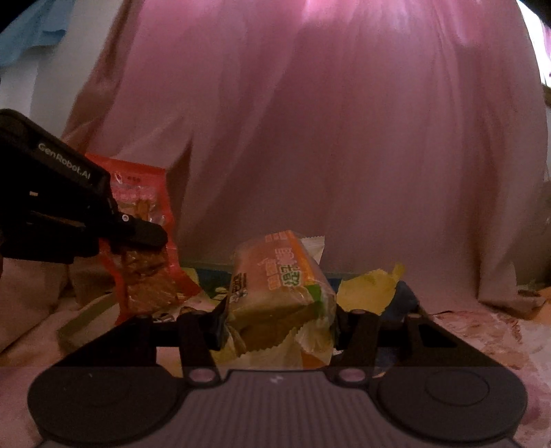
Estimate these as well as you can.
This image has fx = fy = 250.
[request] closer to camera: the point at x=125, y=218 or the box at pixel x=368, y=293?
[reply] the point at x=125, y=218
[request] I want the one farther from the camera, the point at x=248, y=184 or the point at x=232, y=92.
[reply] the point at x=248, y=184
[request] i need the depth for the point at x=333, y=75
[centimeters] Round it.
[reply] roughly 38 centimetres
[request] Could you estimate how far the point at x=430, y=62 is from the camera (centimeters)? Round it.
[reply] roughly 31 centimetres
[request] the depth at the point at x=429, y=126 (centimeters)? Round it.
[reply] roughly 36 centimetres
